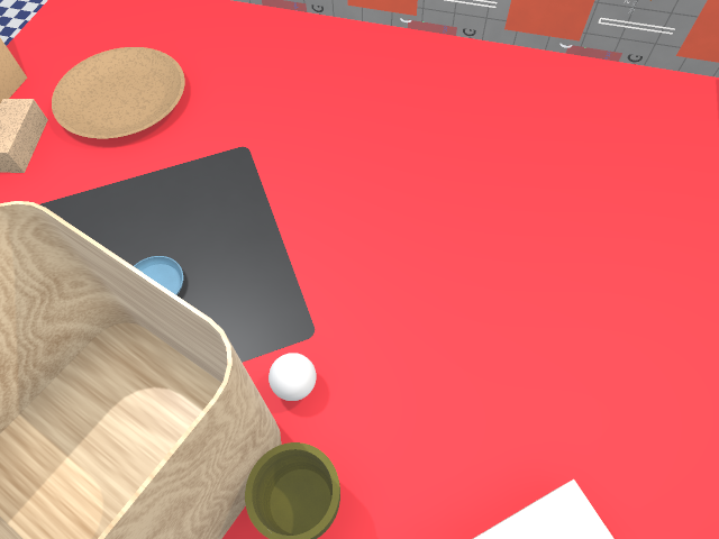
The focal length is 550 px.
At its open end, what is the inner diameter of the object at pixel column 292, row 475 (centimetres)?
5.7 centimetres.
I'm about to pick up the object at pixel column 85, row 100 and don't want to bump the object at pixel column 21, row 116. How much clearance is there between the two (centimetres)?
1.2 centimetres.
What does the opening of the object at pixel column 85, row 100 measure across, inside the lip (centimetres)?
14.6 centimetres.
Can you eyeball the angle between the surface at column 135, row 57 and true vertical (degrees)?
63 deg.
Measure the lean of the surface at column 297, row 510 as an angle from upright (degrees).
90 deg.
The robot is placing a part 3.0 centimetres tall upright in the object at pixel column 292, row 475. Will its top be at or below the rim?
Yes.
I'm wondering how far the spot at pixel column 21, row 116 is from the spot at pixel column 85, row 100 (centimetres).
7.7 centimetres.
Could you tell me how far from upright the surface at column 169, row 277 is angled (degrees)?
90 deg.
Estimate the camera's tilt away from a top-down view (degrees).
30 deg.
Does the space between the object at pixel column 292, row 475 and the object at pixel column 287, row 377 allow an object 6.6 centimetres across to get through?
No.
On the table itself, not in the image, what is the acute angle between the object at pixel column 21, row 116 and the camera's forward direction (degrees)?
4 deg.
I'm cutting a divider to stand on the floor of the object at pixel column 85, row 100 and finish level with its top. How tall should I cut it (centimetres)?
1.2 centimetres.
